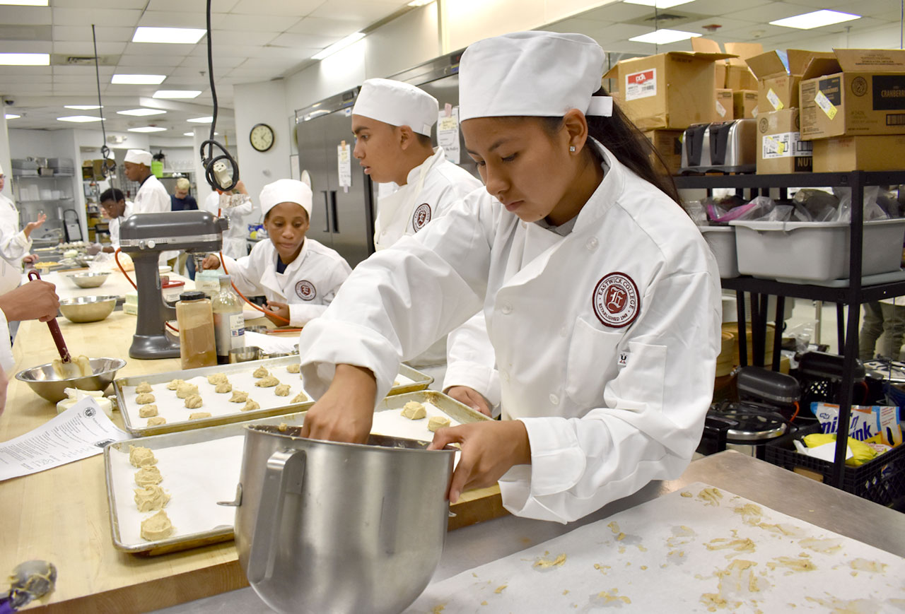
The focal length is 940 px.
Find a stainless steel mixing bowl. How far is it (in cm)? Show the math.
Pixel: (58, 385)
Edges: (15, 378), (125, 365)
Span in the image = √((125 − 15)² + (378 − 365)²) = 111 px
Physical span ≈ 24.0 cm
Depth = focal length × physical span ÷ span in the image = 940 × 24.0 ÷ 111 = 203.2 cm
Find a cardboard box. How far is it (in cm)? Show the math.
Pixel: (667, 89)
Edges: (604, 78), (715, 87)
Span in the image = √((715 − 604)² + (87 − 78)²) = 111 px
Physical span ≈ 37.3 cm
Depth = focal length × physical span ÷ span in the image = 940 × 37.3 ÷ 111 = 315.9 cm
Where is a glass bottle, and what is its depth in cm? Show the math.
Pixel: (227, 320)
Edges: (226, 275), (228, 362)
Span in the image = √((228 − 226)² + (362 − 275)²) = 87 px
Physical span ≈ 21.5 cm
Depth = focal length × physical span ÷ span in the image = 940 × 21.5 ÷ 87 = 232.3 cm
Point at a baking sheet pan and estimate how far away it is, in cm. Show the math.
Pixel: (220, 467)
Edges: (109, 510), (479, 412)
Span in the image = √((479 − 109)² + (510 − 412)²) = 383 px
Physical span ≈ 66.3 cm
Depth = focal length × physical span ÷ span in the image = 940 × 66.3 ÷ 383 = 162.7 cm
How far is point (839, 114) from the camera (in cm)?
248.0
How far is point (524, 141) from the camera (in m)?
1.511
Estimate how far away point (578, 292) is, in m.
1.581
